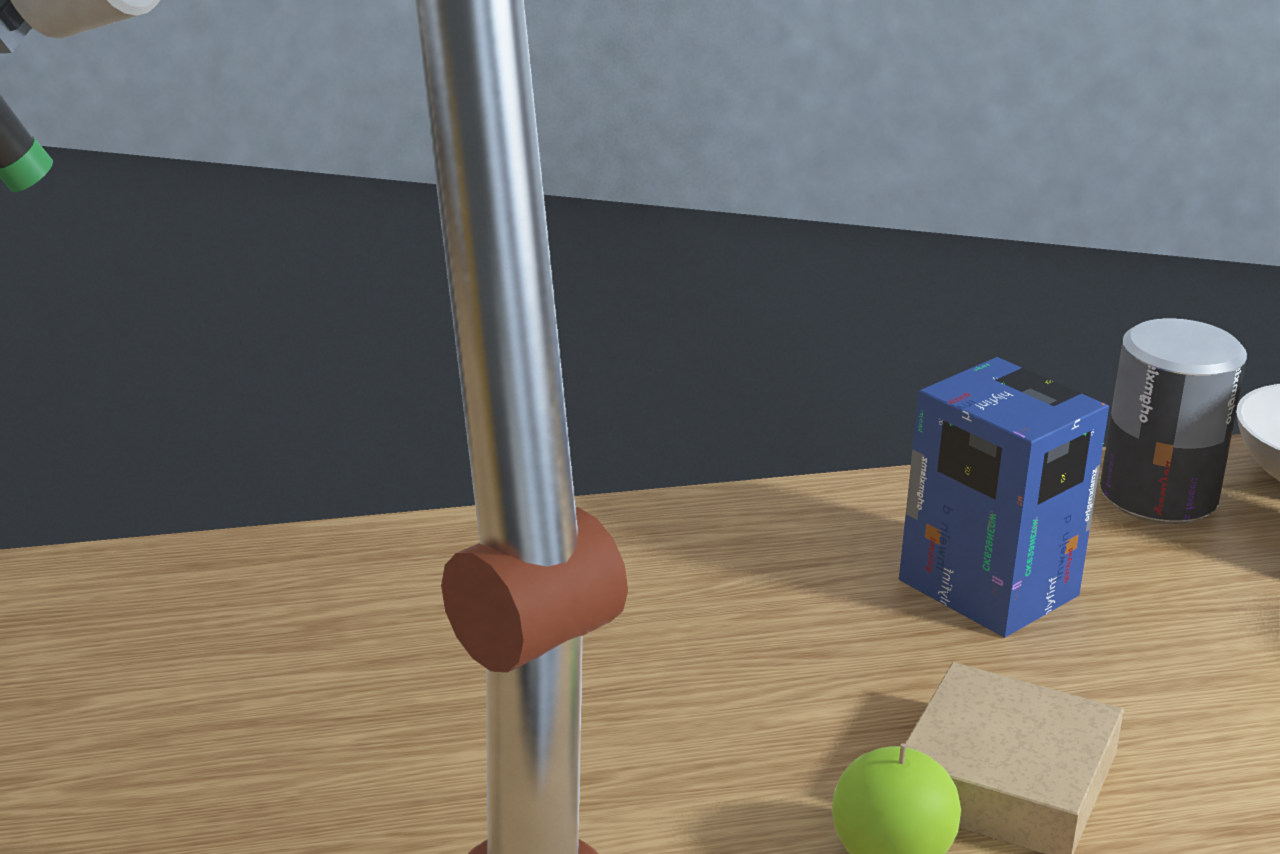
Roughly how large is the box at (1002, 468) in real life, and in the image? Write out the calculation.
Actual size ≈ 14.8 cm
Opposite edges: (978, 623), (1018, 366)
Size in the image = √((1018 − 978)² + (623 − 366)²) = 260 px
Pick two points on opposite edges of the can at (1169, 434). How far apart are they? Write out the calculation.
Actual size ≈ 12.7 cm
Opposite edges: (1155, 522), (1189, 320)
Size in the image = √((1189 − 1155)² + (522 − 320)²) = 205 px
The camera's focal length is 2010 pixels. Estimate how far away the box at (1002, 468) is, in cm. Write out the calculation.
Distance = focal length × actual size ÷ size in the image = 2010 × 14.8 ÷ 260 = 114.4 cm
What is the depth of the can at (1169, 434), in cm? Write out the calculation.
Distance = focal length × actual size ÷ size in the image = 2010 × 12.7 ÷ 205 = 124.5 cm
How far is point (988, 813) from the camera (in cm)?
96.7
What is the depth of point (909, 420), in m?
3.188
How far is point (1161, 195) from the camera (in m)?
3.773
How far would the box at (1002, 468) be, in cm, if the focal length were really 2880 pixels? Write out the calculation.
Distance = focal length × actual size ÷ size in the image = 2880 × 14.8 ÷ 260 = 163.9 cm
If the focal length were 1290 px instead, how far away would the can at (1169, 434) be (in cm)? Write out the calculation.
Distance = focal length × actual size ÷ size in the image = 1290 × 12.7 ÷ 205 = 79.9 cm
